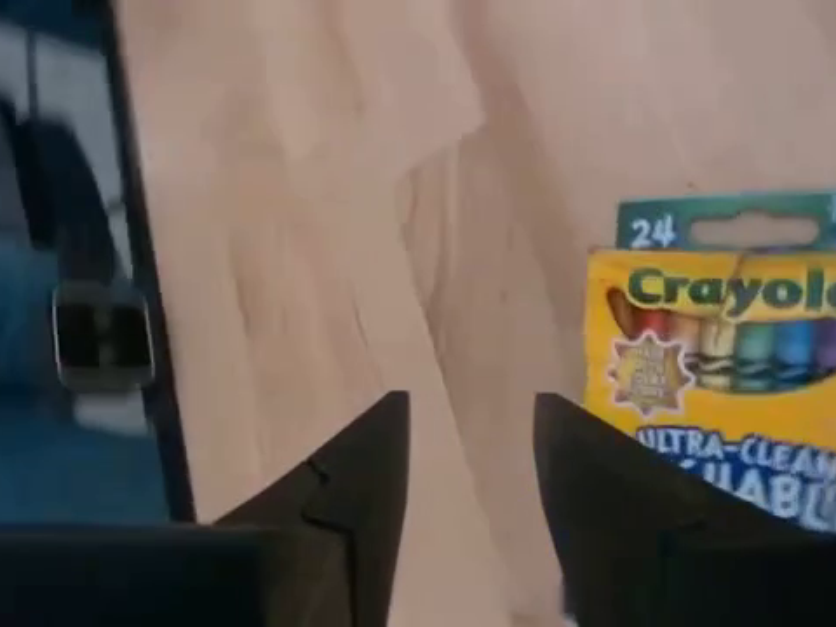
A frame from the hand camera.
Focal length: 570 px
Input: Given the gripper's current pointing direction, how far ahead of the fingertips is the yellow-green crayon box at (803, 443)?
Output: Roughly 1.1cm
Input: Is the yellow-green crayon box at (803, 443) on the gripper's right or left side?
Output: Right
